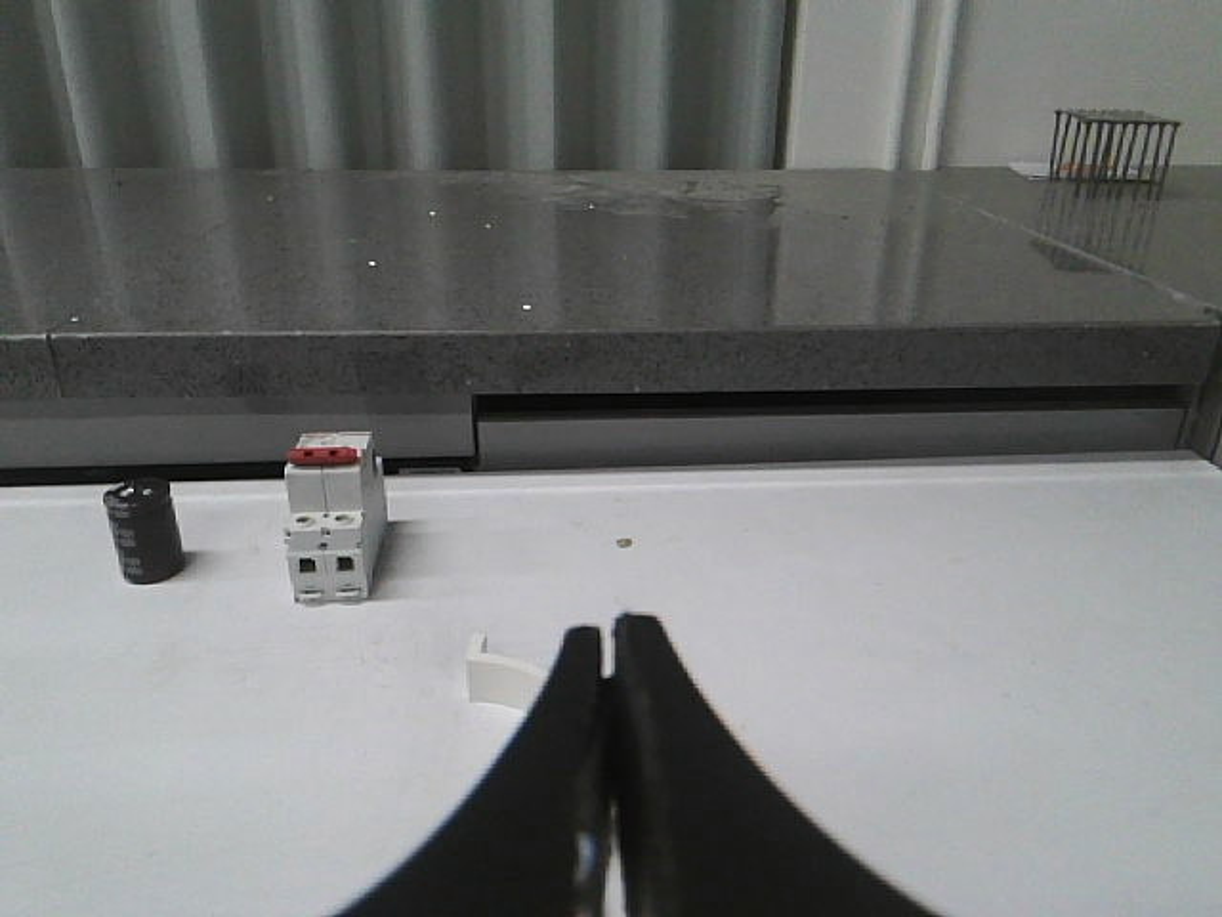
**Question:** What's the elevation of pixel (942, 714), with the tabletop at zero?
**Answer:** 0 centimetres

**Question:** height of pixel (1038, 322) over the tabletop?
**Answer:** 10 centimetres

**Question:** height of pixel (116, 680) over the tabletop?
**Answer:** 0 centimetres

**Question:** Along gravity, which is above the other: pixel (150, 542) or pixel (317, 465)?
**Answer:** pixel (317, 465)

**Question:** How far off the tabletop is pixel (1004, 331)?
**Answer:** 9 centimetres

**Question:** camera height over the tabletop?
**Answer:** 27 centimetres

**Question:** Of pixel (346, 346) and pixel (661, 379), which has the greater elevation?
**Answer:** pixel (346, 346)

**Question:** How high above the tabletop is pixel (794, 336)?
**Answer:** 9 centimetres

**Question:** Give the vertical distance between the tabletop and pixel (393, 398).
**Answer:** 5 centimetres

